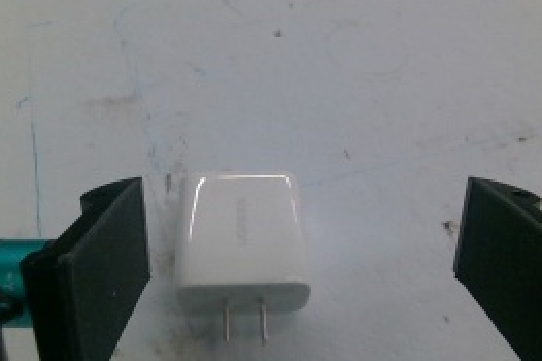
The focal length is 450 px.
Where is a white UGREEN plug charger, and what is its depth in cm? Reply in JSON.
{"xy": [240, 252], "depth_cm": 14.9}
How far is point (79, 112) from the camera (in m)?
0.225
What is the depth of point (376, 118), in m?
0.232
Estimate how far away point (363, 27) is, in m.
0.282
